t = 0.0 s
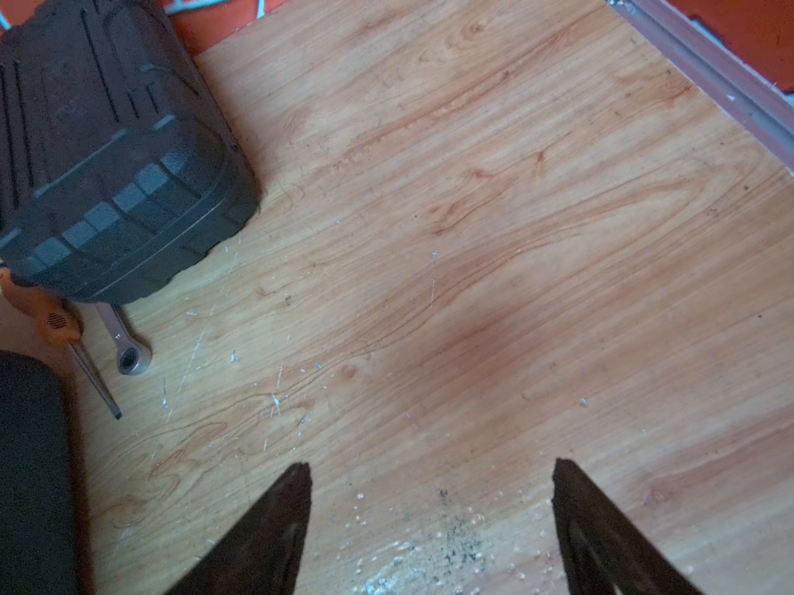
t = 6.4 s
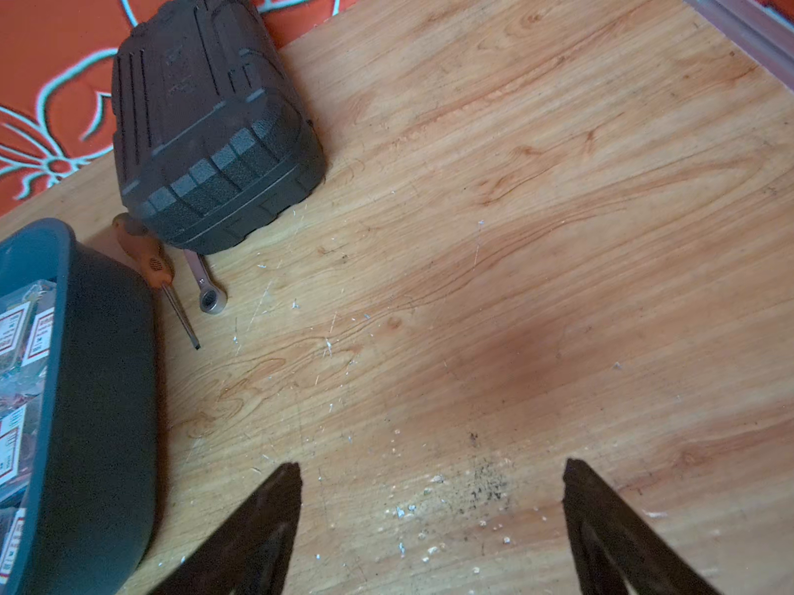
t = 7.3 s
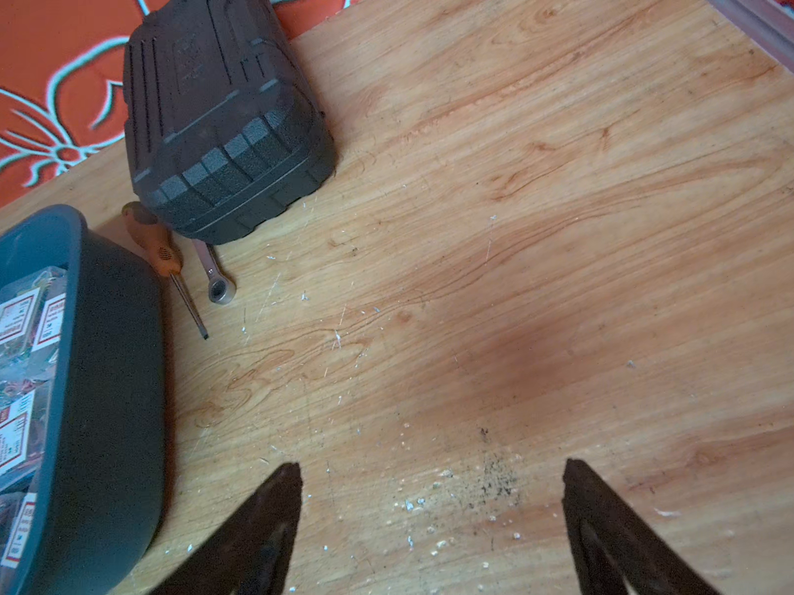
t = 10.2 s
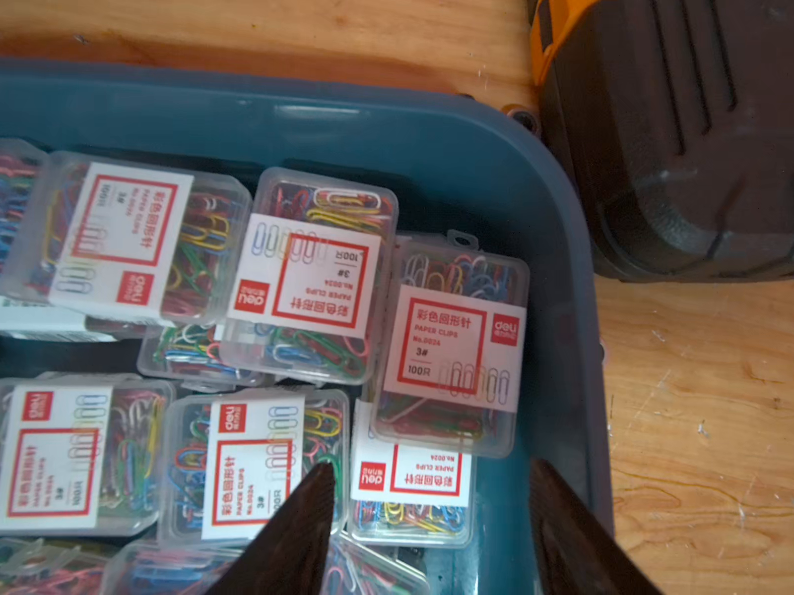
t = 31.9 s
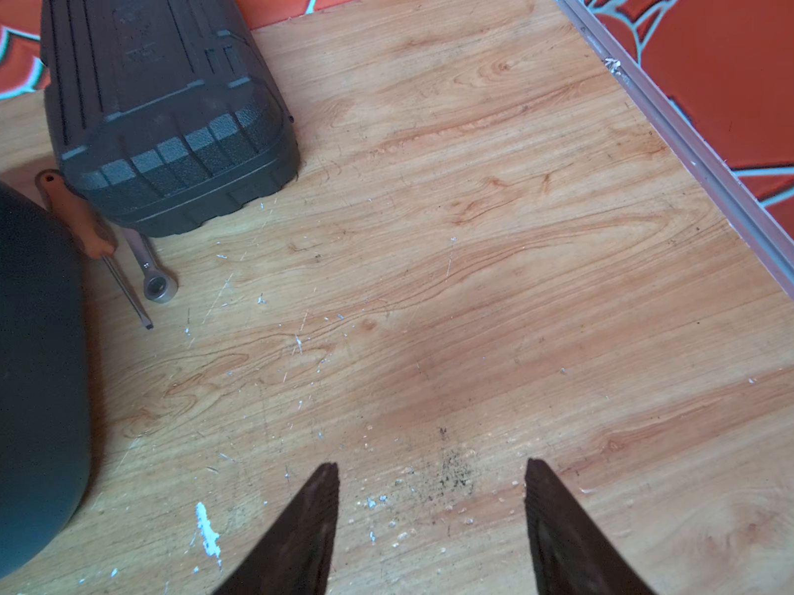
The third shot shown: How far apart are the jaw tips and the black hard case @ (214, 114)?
I'd put it at 26.0 centimetres.

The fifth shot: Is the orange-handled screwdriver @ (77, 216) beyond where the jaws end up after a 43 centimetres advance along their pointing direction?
No.

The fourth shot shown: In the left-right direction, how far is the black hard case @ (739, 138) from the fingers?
Probably 11.4 centimetres right.

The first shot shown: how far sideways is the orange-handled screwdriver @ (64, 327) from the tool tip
26.1 centimetres left, approximately.

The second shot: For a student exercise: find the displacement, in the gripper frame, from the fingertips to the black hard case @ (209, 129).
15.4 centimetres left, 7.8 centimetres up and 18.3 centimetres forward.

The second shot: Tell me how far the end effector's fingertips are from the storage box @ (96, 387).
Looks like 22.1 centimetres.

